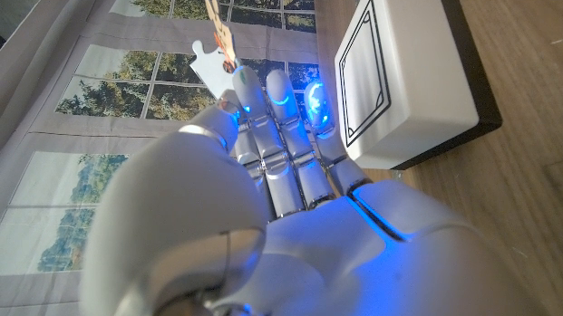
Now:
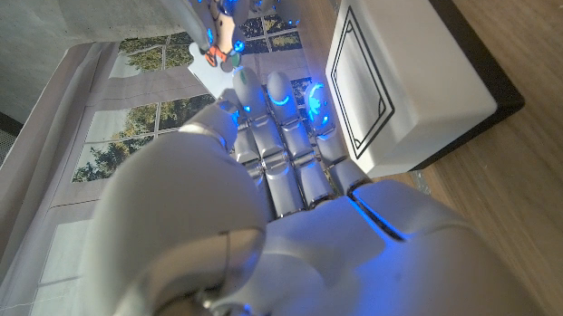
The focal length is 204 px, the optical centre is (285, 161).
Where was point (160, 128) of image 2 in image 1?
[158, 78]
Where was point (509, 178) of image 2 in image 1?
[473, 188]
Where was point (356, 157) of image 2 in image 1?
[347, 145]
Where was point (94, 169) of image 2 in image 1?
[81, 104]
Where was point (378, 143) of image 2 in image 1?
[369, 133]
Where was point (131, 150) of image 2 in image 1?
[124, 94]
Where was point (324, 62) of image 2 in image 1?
[334, 51]
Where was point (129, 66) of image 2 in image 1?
[133, 5]
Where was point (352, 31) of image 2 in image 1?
[368, 22]
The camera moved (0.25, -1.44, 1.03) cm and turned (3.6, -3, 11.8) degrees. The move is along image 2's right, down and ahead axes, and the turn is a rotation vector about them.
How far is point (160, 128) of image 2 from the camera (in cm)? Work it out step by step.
In image 1: (158, 78)
Lens distortion: small, but non-square pixels can throw off triangulation
Depth ≈ 60.4 cm
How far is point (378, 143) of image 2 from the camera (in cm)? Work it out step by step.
In image 1: (369, 133)
Lens distortion: small
Without the rotation = (369, 133) rotated by (-3.6, 3, -11.8) degrees = (374, 128)
Shift in y = 128 − 143 = -15 px
Pixels from centre = 128 − 161 = -33 px
Depth = (focal length × move down − pixels from centre × move ahead) ÷ shift = (204 × (-1.44) − (-33) × 1.03) ÷ (-15) = (-293.76 − (-33.99)) ÷ (-15) = -259.77 ÷ (-15) = 17.3 cm
